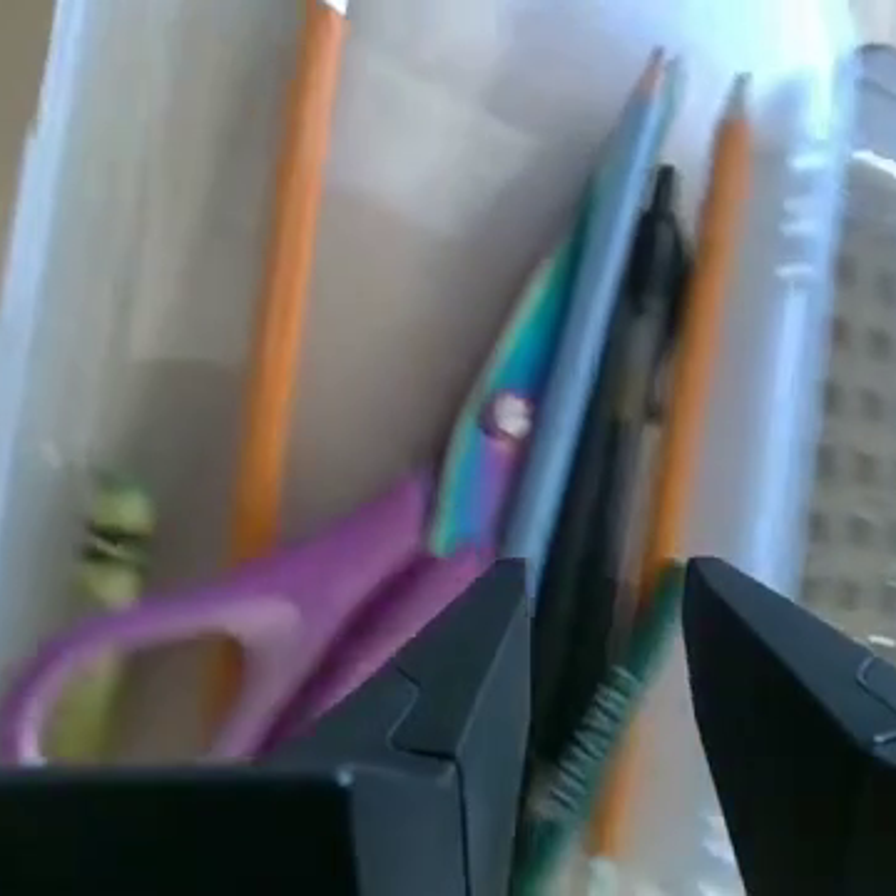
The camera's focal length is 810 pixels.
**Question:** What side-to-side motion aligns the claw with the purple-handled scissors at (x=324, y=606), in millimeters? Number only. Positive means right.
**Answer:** -43

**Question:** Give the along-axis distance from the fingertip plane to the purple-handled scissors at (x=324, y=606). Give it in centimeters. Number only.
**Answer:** 1.7

